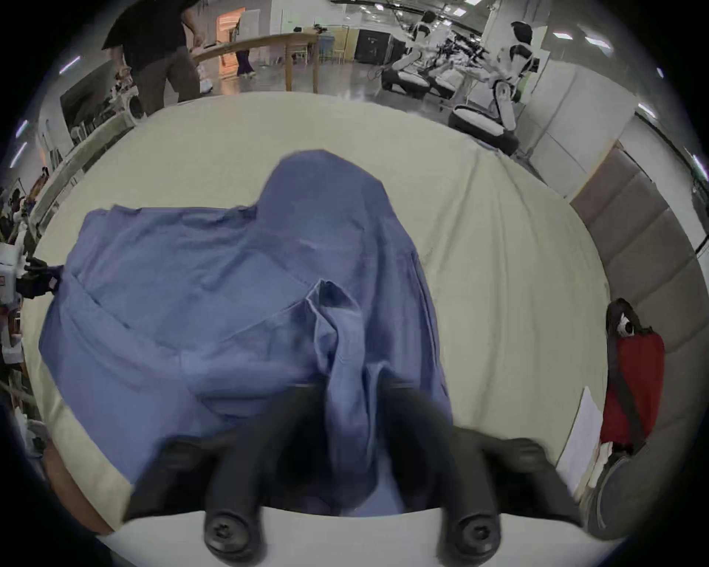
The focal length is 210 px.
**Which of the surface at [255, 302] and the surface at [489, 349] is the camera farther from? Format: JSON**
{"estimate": "surface at [489, 349]"}

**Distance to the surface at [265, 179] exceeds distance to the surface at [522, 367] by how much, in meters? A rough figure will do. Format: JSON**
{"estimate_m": 0.07}

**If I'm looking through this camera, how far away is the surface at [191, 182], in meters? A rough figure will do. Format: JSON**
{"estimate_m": 0.23}

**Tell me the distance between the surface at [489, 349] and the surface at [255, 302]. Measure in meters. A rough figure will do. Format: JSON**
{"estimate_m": 0.22}

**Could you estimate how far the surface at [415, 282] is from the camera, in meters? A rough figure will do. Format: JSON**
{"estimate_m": 0.18}

